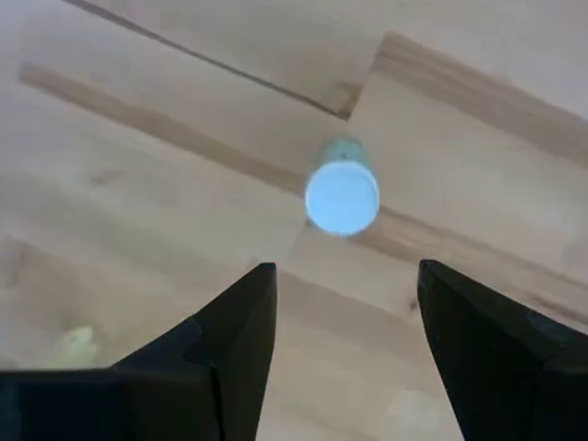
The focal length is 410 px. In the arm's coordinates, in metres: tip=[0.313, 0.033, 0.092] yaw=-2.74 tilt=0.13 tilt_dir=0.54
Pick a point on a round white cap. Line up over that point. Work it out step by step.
Round white cap: at (342, 199)
Where the gripper would land: (361, 230)
Error right in the image ≈ -0.007 m
Error up in the image ≈ 0.011 m
Image right, in the arm's axes = (cos(yaw), sin(yaw)) = (cos(-2.74), sin(-2.74)) = (-0.920, -0.391)
Image up, in the arm's axes = (-sin(yaw), cos(yaw)) = (0.391, -0.920)
Move = error right × image right + error up × image up = -0.007 × (-0.920, -0.391) + 0.011 × (0.391, -0.920) = (0.011, -0.007) m
Target = tip + move = (0.313, 0.033) + (0.011, -0.007) = (0.324, 0.026) m
Length of the move = √(0.011² + (-0.007)²) = 0.013 m
Lined up before moving (within 0.02 m)? 0.013 < 0.02, so yes
